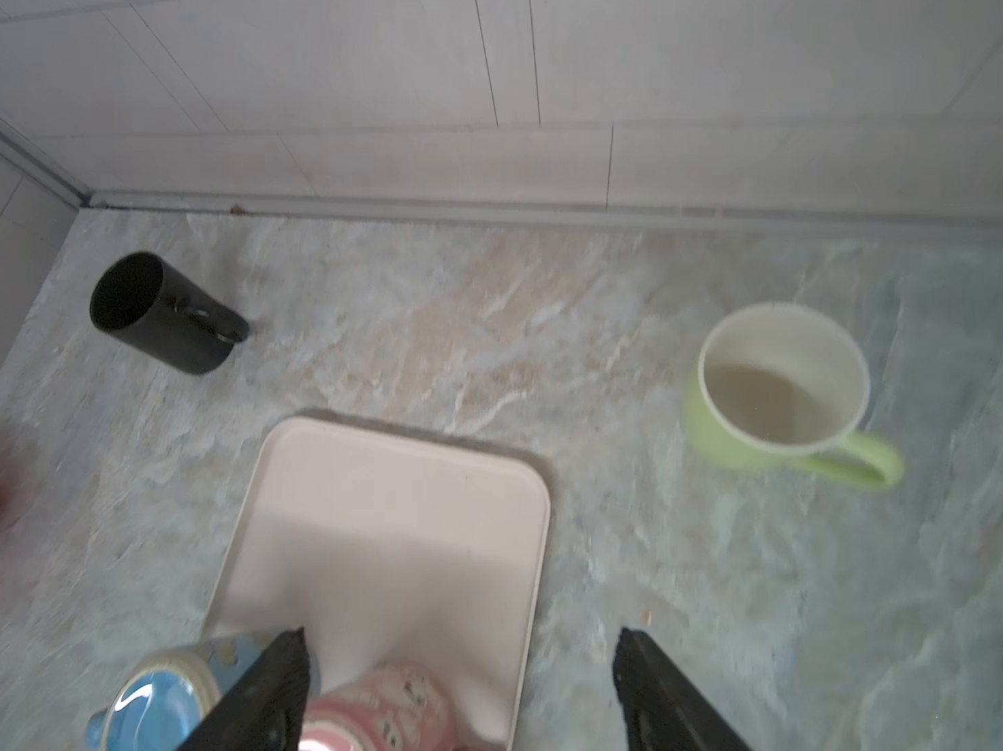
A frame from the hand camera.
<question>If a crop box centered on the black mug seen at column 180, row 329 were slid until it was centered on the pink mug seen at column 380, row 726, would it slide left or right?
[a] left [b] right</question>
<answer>b</answer>
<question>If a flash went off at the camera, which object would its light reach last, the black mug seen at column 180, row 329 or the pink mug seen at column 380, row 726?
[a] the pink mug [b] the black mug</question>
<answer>b</answer>
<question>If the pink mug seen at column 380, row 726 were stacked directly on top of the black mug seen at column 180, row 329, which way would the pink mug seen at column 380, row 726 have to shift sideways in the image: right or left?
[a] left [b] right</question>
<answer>a</answer>
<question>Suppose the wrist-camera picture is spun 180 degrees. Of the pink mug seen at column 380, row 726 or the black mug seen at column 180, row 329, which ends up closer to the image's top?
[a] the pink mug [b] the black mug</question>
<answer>a</answer>
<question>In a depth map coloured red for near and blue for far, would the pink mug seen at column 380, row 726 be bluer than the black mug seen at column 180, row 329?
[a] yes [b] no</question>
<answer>b</answer>
